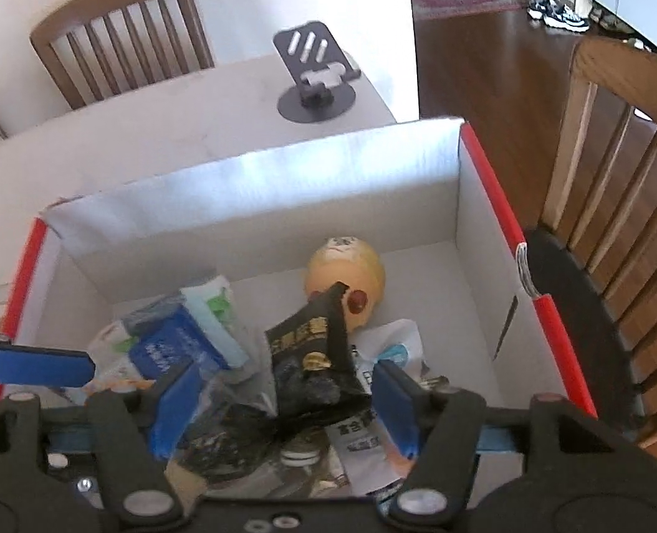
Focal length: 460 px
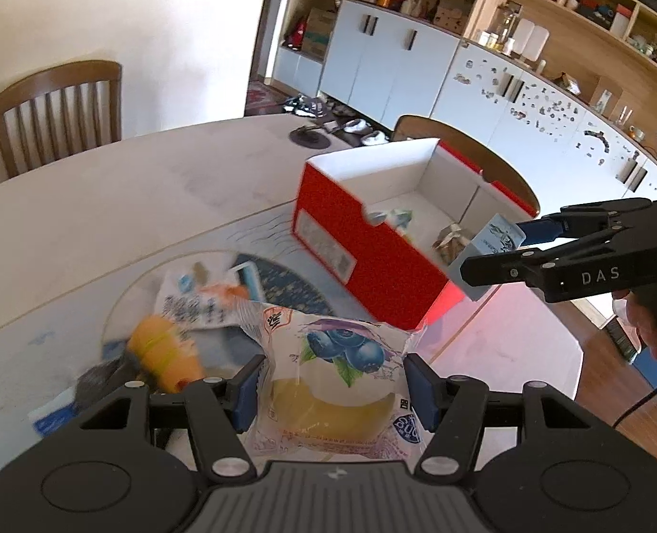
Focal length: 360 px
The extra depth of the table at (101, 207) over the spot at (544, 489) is 36.6 centimeters.
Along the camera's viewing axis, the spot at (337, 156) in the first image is 26.4 centimeters out.
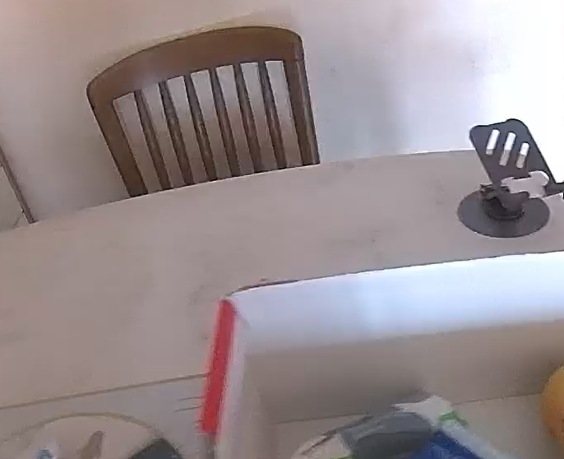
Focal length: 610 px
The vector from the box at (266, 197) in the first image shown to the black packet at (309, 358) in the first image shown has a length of 11.4 centimeters.
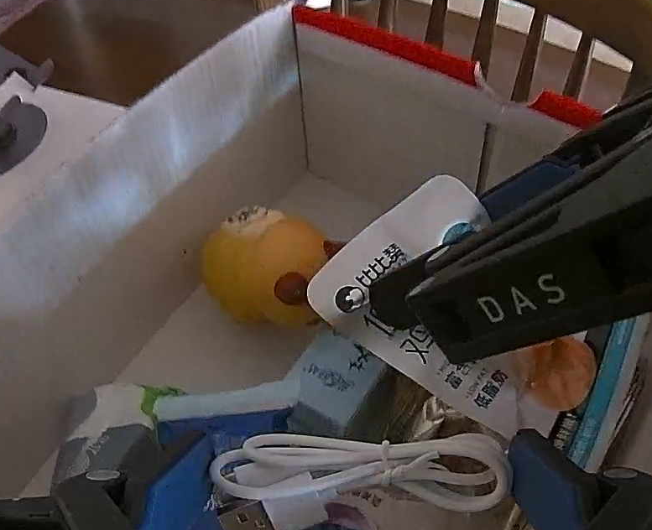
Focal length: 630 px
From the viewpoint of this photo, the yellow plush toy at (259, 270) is 23.4 centimeters away.
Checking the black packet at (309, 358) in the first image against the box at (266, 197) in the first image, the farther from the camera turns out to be the box.
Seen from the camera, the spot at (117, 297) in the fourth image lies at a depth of 25.4 centimeters.
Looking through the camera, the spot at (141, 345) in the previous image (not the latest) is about 48.5 centimeters away.
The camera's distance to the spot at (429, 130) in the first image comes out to 25.3 centimeters.
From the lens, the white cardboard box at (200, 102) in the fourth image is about 25.0 centimeters away.
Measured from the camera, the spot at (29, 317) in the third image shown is 56.3 centimeters away.
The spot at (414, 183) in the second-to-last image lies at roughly 59.8 centimeters from the camera.
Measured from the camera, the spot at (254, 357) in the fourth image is 27.8 centimeters away.
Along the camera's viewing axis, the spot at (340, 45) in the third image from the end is 227.9 centimeters out.
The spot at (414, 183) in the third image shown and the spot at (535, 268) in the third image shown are 30.0 centimeters apart.
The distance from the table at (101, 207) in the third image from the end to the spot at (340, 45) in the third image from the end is 246.6 centimeters.
